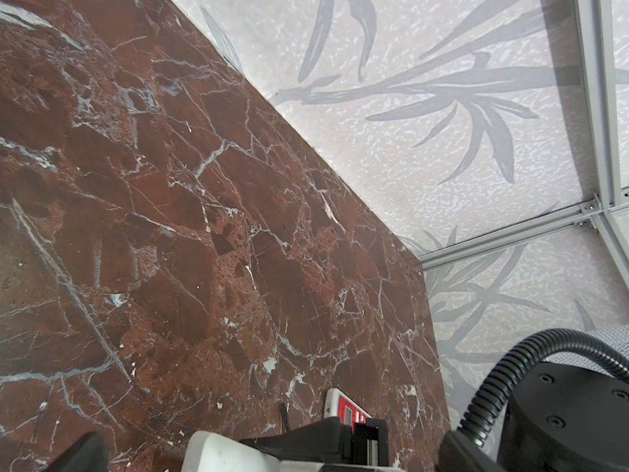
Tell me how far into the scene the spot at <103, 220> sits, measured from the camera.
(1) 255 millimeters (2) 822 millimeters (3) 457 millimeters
(1)
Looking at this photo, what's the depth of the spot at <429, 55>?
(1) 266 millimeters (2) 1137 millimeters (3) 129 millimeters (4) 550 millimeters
(4)
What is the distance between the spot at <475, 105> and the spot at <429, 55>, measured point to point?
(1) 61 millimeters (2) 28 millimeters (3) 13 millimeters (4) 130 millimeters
(4)
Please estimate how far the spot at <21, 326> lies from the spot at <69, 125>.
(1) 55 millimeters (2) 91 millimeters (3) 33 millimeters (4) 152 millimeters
(4)
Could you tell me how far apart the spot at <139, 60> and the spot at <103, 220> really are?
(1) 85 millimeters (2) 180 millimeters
(2)
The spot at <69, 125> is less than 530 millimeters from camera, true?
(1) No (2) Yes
(2)
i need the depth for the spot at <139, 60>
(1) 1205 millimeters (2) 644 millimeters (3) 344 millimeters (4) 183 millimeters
(3)
